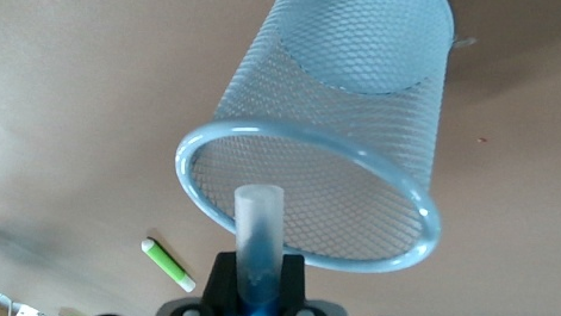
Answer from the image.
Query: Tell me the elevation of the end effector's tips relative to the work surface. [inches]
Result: 4.5
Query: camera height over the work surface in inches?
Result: 6.5
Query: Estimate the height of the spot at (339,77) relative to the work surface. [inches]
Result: 2.7
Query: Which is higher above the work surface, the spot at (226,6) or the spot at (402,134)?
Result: spot at (402,134)
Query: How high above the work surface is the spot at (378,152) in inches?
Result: 3.6
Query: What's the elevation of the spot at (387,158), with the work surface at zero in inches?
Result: 3.6
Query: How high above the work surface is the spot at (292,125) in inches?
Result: 3.7
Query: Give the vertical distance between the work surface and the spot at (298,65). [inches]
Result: 2.7
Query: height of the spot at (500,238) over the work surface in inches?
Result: 0.0
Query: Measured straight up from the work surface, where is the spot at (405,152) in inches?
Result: 3.4
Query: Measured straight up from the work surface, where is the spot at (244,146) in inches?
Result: 2.6
